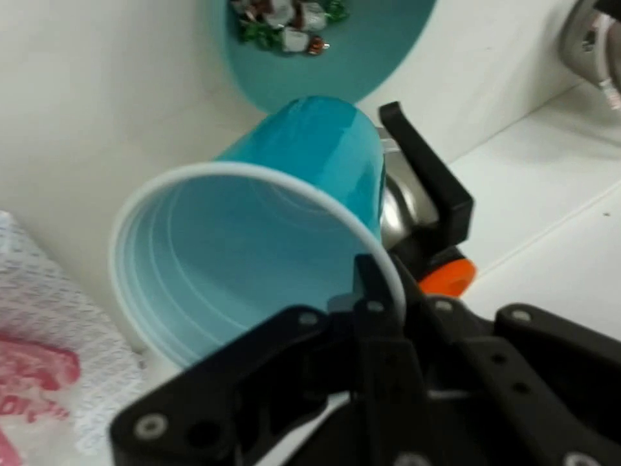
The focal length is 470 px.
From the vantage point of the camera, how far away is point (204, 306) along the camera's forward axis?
19.5 centimetres

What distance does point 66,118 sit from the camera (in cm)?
33.1

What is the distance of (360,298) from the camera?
0.133m

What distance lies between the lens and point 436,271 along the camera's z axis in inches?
17.40

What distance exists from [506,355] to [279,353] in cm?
4.8

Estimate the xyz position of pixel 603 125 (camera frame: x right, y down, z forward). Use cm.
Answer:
(40.4, -14.9, 67.5)

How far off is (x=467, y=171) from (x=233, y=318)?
55.1 centimetres

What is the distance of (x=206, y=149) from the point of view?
0.419 metres

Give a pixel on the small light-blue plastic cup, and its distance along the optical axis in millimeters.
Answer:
(254, 246), 212 millimeters

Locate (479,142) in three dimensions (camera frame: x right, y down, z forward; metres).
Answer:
(0.239, -0.128, 0.686)

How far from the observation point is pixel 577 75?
63.3 centimetres

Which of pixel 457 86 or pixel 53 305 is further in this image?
pixel 457 86

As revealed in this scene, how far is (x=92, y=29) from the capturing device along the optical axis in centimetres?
29.9

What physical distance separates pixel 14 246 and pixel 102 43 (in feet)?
0.526

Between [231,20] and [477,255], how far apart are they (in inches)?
16.77

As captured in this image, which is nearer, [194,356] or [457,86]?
[194,356]

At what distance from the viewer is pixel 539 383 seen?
0.301 feet
